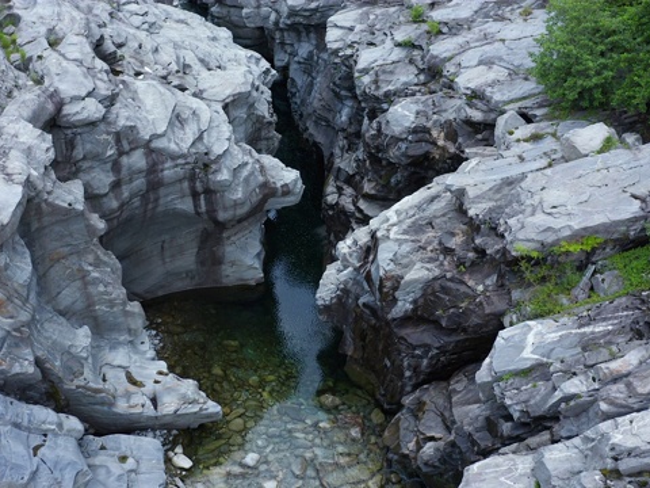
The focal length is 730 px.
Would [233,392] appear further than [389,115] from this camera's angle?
No

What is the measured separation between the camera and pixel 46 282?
21310 millimetres

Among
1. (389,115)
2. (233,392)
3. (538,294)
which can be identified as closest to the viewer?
(538,294)

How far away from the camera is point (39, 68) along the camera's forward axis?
910 inches

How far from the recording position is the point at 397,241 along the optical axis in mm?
22151

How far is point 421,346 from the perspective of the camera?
22026mm

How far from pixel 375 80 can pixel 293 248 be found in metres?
8.41

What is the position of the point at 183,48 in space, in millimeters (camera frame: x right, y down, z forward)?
(-5977, -8266, 30623)

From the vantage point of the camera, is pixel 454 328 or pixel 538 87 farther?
pixel 538 87

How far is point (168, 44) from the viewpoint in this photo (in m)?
30.2

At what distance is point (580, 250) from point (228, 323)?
537 inches

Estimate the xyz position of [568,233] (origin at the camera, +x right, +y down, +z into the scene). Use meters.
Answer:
(6.32, -0.26, 19.32)

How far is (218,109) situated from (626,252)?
50.8ft

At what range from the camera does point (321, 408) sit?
79.1ft

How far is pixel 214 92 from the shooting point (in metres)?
28.5

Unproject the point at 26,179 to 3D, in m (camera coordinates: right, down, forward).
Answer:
(-7.61, -1.64, 18.30)

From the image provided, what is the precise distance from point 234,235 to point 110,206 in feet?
19.5

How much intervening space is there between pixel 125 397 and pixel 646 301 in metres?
14.4

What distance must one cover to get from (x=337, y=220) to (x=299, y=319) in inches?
232

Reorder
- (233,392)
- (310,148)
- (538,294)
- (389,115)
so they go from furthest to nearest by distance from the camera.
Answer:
(310,148)
(389,115)
(233,392)
(538,294)

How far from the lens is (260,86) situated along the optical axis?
3253cm

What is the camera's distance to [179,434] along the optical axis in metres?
22.2

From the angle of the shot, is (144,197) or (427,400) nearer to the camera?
(427,400)
